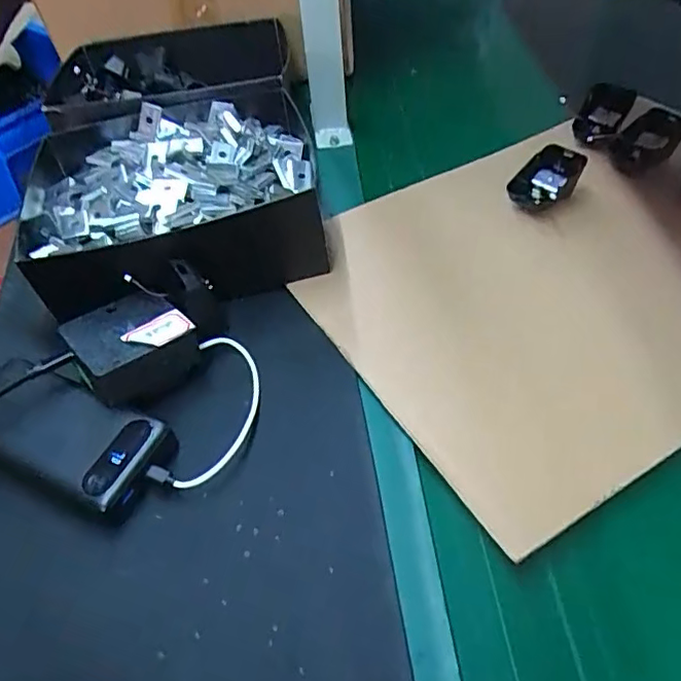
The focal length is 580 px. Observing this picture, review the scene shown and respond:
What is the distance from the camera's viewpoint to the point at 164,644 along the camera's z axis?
0.327 meters

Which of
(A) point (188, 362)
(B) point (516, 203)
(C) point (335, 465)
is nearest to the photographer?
(C) point (335, 465)

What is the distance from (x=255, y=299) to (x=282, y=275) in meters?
0.032

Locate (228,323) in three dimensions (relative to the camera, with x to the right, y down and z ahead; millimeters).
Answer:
(-91, -14, 472)

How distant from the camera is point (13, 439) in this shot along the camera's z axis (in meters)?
0.399

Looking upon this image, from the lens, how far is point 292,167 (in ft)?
1.644

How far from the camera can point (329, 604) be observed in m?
0.337

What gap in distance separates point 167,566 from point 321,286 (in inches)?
10.22

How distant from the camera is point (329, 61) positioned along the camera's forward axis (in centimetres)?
64.9

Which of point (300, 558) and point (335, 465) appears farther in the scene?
point (335, 465)

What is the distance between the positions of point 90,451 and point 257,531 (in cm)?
12.7

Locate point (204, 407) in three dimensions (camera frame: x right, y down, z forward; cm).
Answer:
(-10.4, 5.1, 43.8)

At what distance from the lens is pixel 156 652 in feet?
1.066

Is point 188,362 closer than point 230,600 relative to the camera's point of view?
No

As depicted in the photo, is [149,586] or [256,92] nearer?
[149,586]

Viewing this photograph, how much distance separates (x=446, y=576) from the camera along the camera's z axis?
0.372 meters

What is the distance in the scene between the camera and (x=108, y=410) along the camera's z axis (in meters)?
0.406

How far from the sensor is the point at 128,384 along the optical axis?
41.2 cm

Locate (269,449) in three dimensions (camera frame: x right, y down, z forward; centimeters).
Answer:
(-5.0, 7.6, 40.4)

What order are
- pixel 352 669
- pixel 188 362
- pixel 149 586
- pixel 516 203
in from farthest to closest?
pixel 516 203 > pixel 188 362 > pixel 149 586 > pixel 352 669

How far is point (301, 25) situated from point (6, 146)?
20.05 inches

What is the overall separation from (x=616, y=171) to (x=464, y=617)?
439 millimetres

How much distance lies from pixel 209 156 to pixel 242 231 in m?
0.103
